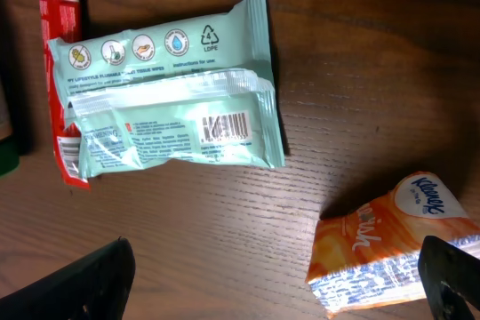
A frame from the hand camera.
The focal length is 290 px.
Would the wipes pack near column 199, row 116 slide through a gap that the barcode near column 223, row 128 only barely fits through?
Options: no | yes
Answer: no
Which side of the frame, right or left, would you cut away to lose the barcode while keeping the orange pocket tissue pack near column 364, row 276?
Options: right | left
Answer: left
Could a hand that only just wraps around the wipes pack near column 199, row 116 manage to wrap around the barcode?
Options: yes | no
Answer: yes
Which of the orange pocket tissue pack near column 364, row 276 or the barcode would come nearer the other if slid rightward in the camera's view?
Options: the orange pocket tissue pack | the barcode
Answer: the barcode
